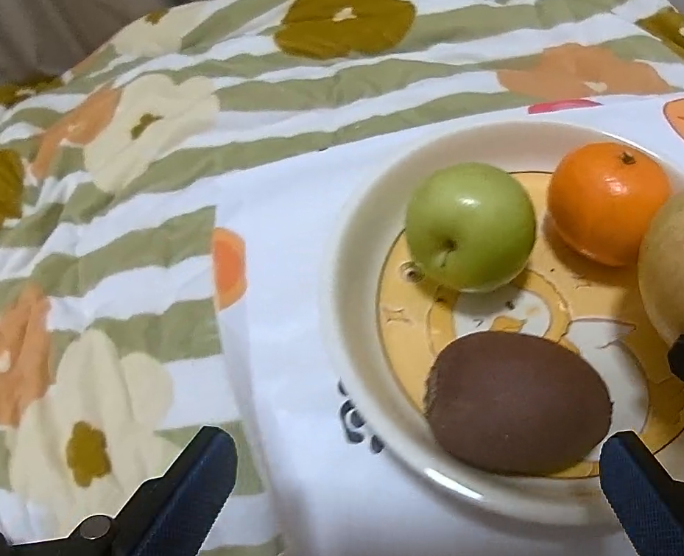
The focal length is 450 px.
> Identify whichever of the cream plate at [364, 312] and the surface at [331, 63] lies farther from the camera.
That's the surface at [331, 63].
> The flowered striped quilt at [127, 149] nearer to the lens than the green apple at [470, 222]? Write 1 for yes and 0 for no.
0
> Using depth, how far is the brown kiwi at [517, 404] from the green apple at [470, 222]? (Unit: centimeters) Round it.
roughly 7 cm
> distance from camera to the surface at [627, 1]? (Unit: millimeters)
The depth is 713 mm.
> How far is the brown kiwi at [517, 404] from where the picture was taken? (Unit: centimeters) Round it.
Maybe 13 cm.
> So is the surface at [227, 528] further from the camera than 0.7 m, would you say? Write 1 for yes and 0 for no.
0
